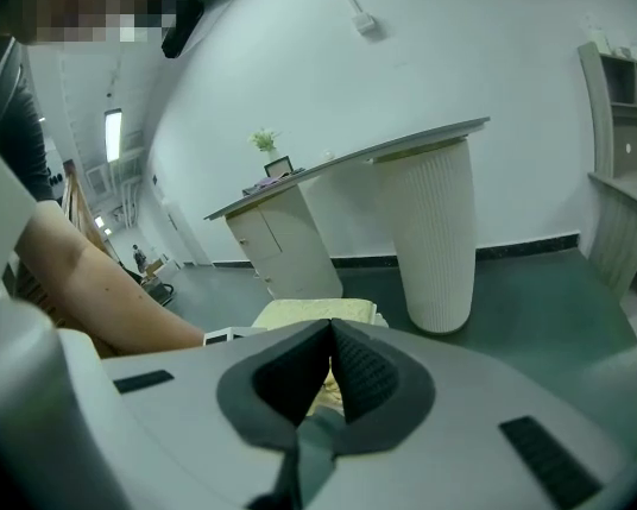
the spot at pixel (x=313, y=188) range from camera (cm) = 107.6
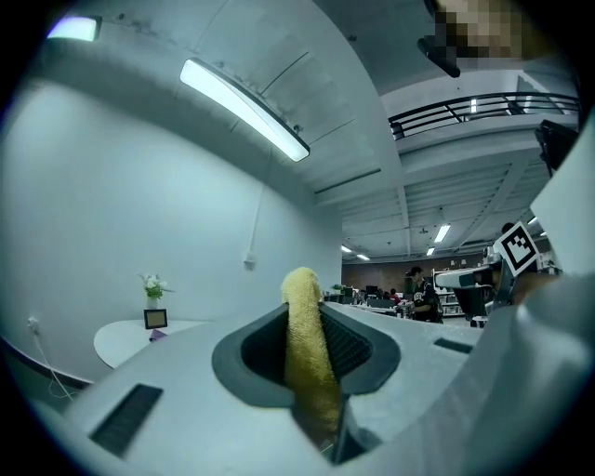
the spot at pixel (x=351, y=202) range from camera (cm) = 243.8
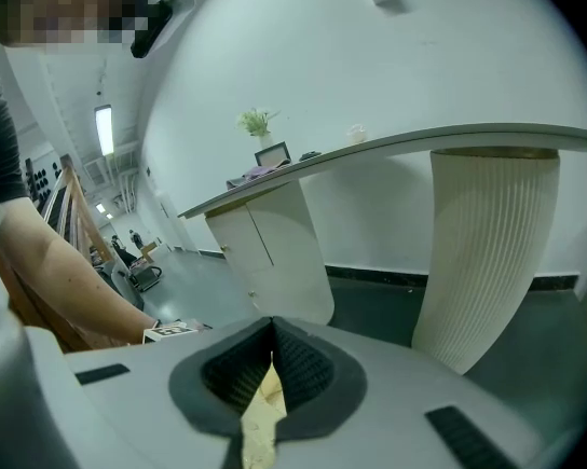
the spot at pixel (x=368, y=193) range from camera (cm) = 72.1
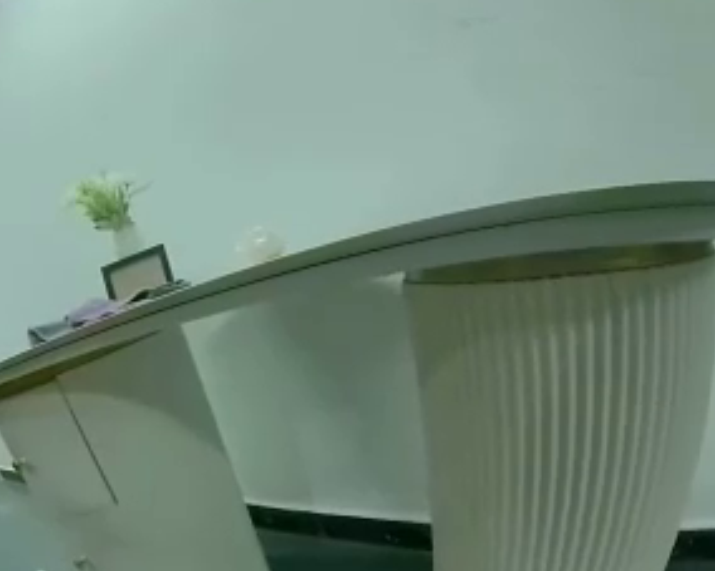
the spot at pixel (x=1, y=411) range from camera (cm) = 38.6
